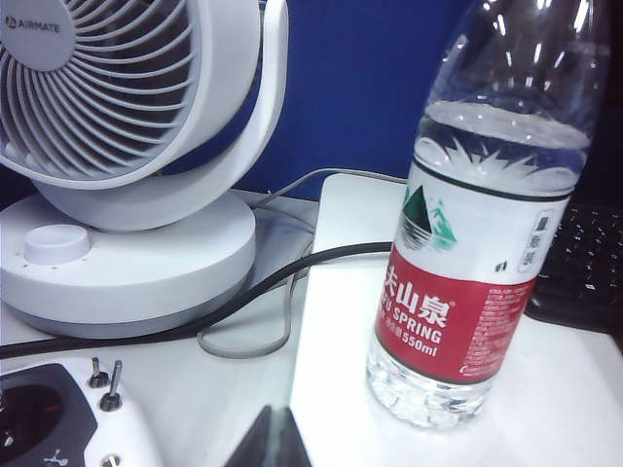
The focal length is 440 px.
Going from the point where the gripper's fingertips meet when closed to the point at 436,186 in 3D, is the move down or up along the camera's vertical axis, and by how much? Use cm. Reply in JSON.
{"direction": "up", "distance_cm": 5.6}

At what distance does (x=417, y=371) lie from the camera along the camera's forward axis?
202 mm

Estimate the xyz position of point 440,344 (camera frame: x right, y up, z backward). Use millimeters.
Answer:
(52, -48, -191)

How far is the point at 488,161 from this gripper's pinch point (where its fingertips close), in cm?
11.4

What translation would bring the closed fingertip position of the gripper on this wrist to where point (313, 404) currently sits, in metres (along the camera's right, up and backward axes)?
(0.006, -0.047, -0.126)

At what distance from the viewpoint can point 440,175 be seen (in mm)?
167

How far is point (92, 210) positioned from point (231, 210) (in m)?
0.114

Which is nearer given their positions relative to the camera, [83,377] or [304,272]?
[83,377]

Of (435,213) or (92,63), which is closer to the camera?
(435,213)

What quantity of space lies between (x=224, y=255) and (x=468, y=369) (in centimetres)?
20.2

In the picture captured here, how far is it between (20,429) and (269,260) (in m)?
0.273

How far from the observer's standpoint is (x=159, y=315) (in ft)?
1.003

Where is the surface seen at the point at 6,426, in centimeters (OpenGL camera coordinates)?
(-13.0, -8.0, -18.2)

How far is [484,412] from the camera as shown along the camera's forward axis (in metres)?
0.233

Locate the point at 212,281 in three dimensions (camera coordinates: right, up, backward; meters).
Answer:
(-0.080, -0.035, -0.329)

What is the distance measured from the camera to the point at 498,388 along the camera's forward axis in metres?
0.249

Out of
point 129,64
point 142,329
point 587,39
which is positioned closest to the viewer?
point 587,39

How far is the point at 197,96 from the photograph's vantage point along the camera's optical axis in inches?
10.07

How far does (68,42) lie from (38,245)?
13.0 cm

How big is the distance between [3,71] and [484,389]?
0.334m

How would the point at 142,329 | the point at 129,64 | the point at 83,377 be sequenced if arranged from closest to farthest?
1. the point at 83,377
2. the point at 129,64
3. the point at 142,329

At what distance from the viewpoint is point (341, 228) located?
1.252 feet

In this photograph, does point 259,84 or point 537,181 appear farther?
point 259,84

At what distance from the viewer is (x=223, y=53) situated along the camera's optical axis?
0.260m

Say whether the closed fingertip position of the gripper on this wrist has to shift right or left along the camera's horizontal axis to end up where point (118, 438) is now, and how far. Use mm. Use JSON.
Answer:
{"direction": "left", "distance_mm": 77}

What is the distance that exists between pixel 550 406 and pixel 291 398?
0.462 feet

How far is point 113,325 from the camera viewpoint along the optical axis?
0.978 feet
